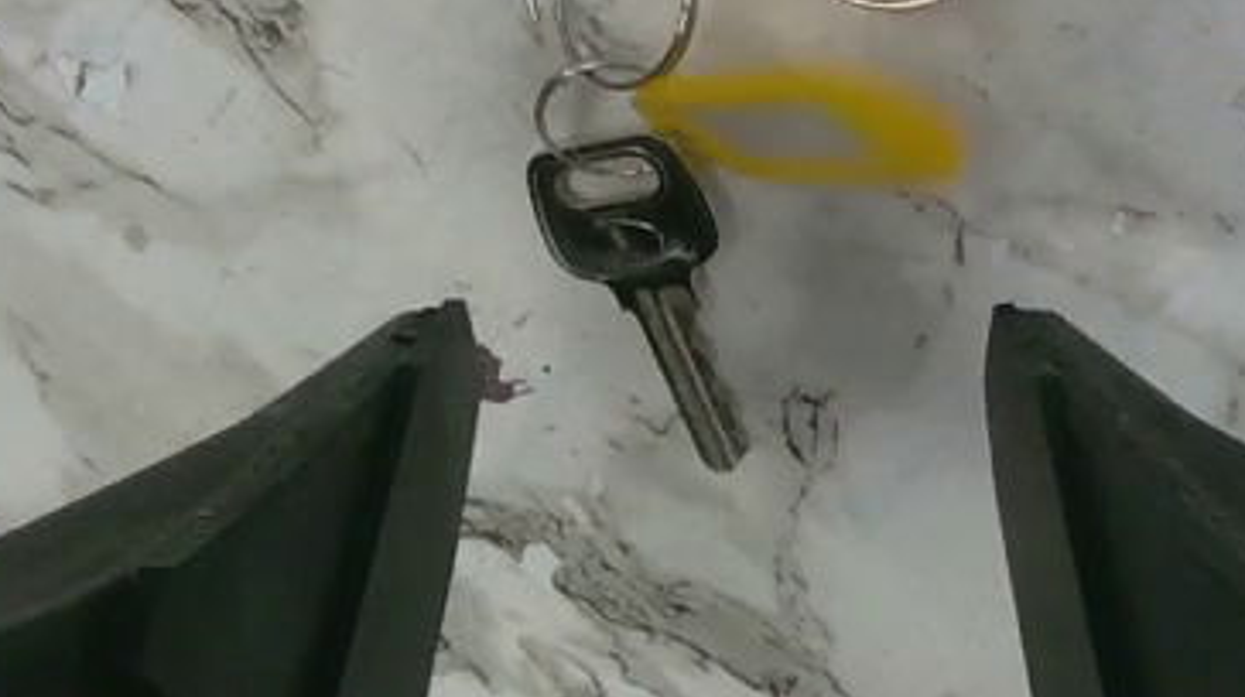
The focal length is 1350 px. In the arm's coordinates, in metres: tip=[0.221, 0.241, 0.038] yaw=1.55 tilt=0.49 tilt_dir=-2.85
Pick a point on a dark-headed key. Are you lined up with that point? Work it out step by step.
Dark-headed key: at (624, 216)
Spot straight below the gripper: (773, 236)
Error right in the picture: about -0.019 m
Error up in the picture: about 0.003 m
Picture right, in the arm's axes = (cos(yaw), sin(yaw)) = (cos(1.55), sin(1.55)) = (0.021, 1.000)
Picture up, in the arm's axes = (-sin(yaw), cos(yaw)) = (-1.000, 0.021)
Move = error right * picture right + error up * picture up = -0.019 * (0.021, 1.000) + 0.003 * (-1.000, 0.021) = (-0.003, -0.019) m
New position = tip + move = (0.221, 0.241) + (-0.003, -0.019) = (0.218, 0.222) m
Distance to move = sqrt((-0.003)^2 + (-0.019)^2) = 0.019 m
Lined up (within 0.02 m)? 0.019 < 0.02, so yes
